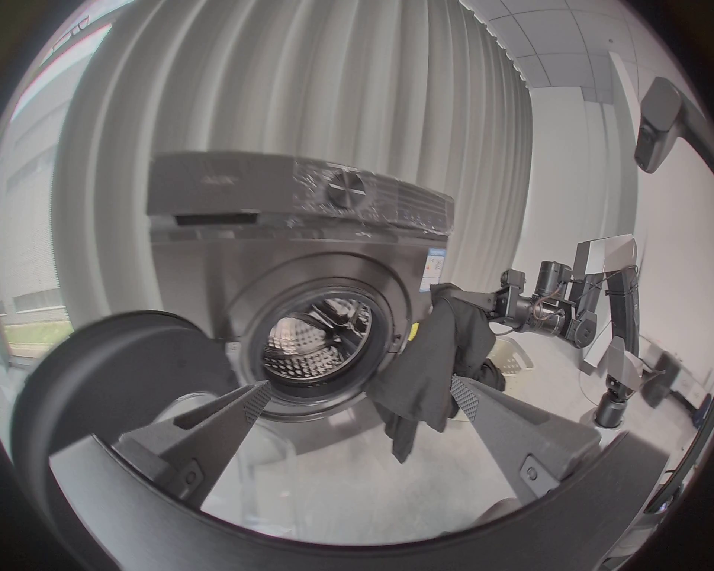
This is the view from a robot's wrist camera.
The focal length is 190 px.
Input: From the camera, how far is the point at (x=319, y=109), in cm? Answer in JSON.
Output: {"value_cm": 57.0}
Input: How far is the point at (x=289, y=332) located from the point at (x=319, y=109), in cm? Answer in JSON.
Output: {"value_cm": 85.0}
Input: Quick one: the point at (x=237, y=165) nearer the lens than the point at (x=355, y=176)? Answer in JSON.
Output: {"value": true}
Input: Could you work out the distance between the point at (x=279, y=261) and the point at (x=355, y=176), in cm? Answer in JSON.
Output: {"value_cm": 18.0}
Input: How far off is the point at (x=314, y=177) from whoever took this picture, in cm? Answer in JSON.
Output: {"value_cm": 26.2}
